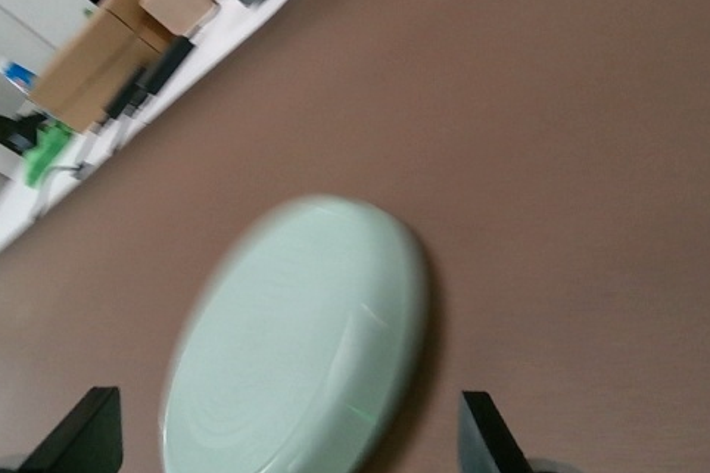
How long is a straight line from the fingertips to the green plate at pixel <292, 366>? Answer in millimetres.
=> Measured from the fingertips, the green plate at pixel <292, 366> is 95 millimetres away.
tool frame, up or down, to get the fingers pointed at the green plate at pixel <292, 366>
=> To aim directly at the green plate at pixel <292, 366>, the end effector must shift, in its own frame, down.
